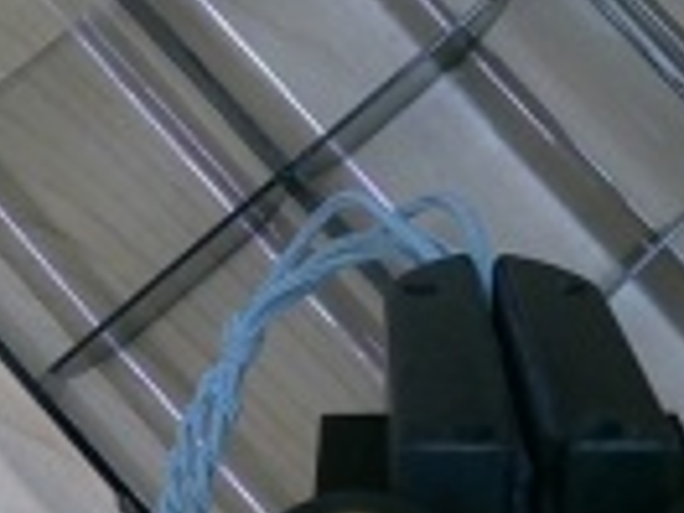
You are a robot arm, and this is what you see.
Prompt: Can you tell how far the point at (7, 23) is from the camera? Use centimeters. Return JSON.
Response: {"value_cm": 23.4}

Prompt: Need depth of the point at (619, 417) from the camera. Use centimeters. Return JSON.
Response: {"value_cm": 7.8}

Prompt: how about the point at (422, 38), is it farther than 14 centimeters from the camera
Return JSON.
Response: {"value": true}

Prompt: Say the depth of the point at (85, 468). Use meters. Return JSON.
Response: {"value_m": 0.232}

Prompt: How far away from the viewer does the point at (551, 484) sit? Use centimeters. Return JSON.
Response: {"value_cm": 7.7}

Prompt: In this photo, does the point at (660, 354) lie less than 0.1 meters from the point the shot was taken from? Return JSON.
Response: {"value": false}

